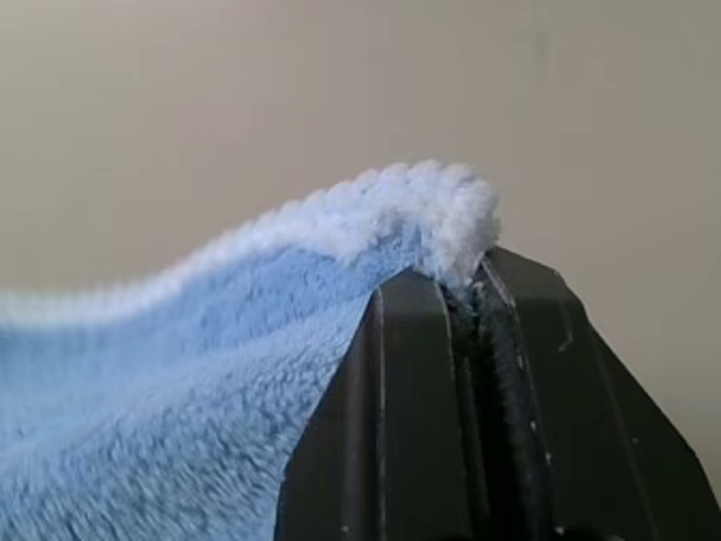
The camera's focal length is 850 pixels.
1. Could you check which is nearer to the camera, the point at column 544, row 88 or the point at column 535, row 281? Format: JSON
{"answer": "point at column 535, row 281"}
2. What is the distance between the camera and the point at column 234, row 334? (Unit: millimeters) Roughly is fine. Format: JSON
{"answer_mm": 114}
3. in the picture how much farther away the point at column 80, row 330 is than the point at column 22, row 497
(Unit: millimeters) Roughly is fine. Format: JSON
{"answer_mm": 30}
4. What's the camera depth reading for the point at column 56, row 356? (Unit: millimeters) Roughly is fine. Format: JSON
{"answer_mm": 141}
5. Measure how far the point at column 56, row 356 and the point at column 80, row 330 are from each other. (Unit: millimeters) Roughly is fine. Format: JSON
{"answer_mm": 6}
6. Estimate depth: the point at column 52, row 518. (Unit: millimeters) Roughly is fine. Format: JSON
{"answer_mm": 108}
7. How far are the point at column 544, row 88 and the point at column 535, row 281 from each other? (Unit: millimeters) Roughly is fine. Format: JSON
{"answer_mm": 223}
